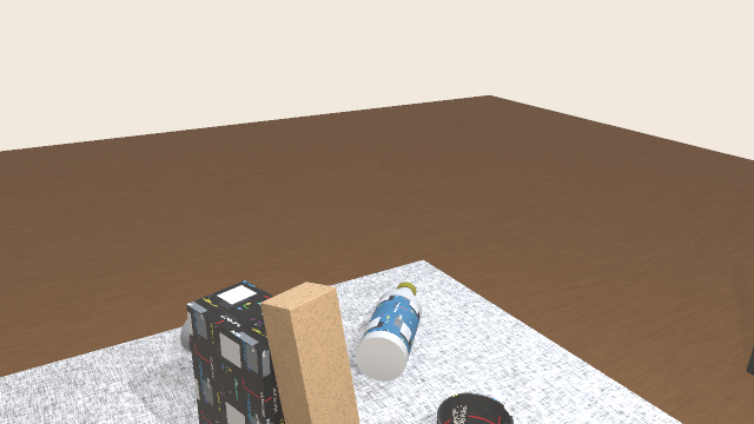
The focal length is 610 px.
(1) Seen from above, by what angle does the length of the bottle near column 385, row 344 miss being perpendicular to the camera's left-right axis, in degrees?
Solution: 12 deg
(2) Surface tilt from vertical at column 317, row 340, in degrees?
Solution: 13 deg
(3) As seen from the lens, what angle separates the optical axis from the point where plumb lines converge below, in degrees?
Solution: 69 deg
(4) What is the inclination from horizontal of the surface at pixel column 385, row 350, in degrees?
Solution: 90 deg
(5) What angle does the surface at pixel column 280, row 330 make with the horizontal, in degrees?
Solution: 90 deg
